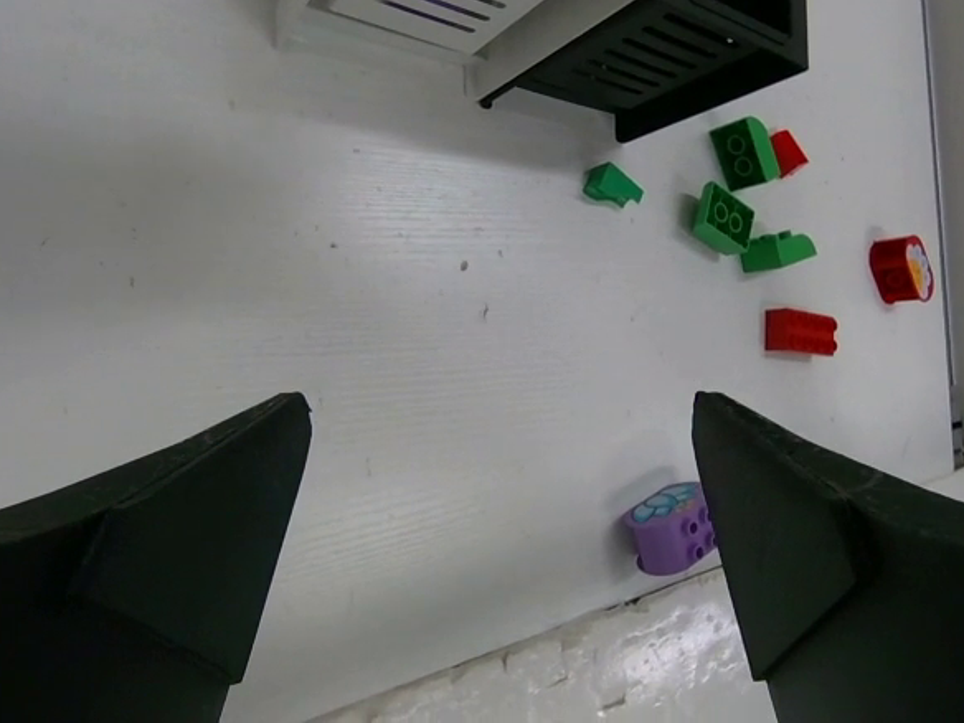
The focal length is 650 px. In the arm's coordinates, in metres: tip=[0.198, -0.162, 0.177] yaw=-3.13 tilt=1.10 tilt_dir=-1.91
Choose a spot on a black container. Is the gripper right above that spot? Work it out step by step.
Black container: at (717, 28)
Spot straight below the gripper: (295, 403)
Gap right in the image ≈ 0.135 m
Gap up in the image ≈ 0.157 m
Image right, in the arm's axes = (cos(yaw), sin(yaw)) = (cos(-3.13), sin(-3.13)) = (-1.000, -0.012)
Image up, in the arm's axes = (-sin(yaw), cos(yaw)) = (0.012, -1.000)
Move = gap right × image right + gap up × image up = 0.135 × (-1.000, -0.012) + 0.157 × (0.012, -1.000) = (-0.133, -0.159) m
Goal = tip + move = (0.198, -0.162) + (-0.133, -0.159) = (0.065, -0.321) m
Length of the move = √((-0.133)² + (-0.159)²) = 0.207 m
Lined up (within 0.02 m)? 0.207 ≥ 0.02, so no
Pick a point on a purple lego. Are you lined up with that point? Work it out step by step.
Purple lego: at (672, 529)
Spot straight below the gripper: (295, 403)
Gap right in the image ≈ 0.207 m
Gap up in the image ≈ -0.073 m
Image right, in the arm's axes = (cos(yaw), sin(yaw)) = (cos(-3.13), sin(-3.13)) = (-1.000, -0.012)
Image up, in the arm's axes = (-sin(yaw), cos(yaw)) = (0.012, -1.000)
Move = gap right × image right + gap up × image up = 0.207 × (-1.000, -0.012) + (-0.073) × (0.012, -1.000) = (-0.208, 0.071) m
Goal = tip + move = (0.198, -0.162) + (-0.208, 0.071) = (-0.010, -0.091) m
Length of the move = √((-0.208)² + 0.071²) = 0.220 m
Lined up (within 0.02 m)? 0.220 ≥ 0.02, so no
